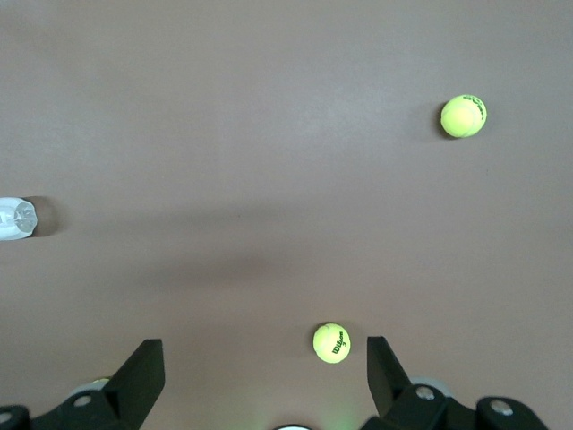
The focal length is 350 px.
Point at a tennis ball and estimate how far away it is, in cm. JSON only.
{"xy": [464, 114], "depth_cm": 53.8}
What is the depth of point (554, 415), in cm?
69.5
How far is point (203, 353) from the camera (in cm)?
68.7
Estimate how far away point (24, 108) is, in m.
0.604
